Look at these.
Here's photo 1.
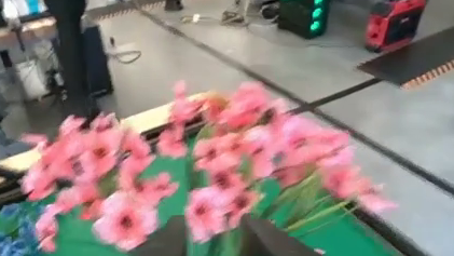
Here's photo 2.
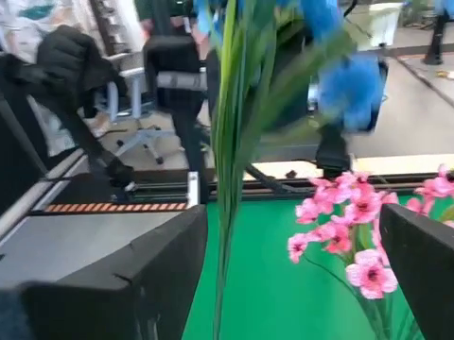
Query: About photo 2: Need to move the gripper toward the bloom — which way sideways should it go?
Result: right
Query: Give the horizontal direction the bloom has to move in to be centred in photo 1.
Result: right
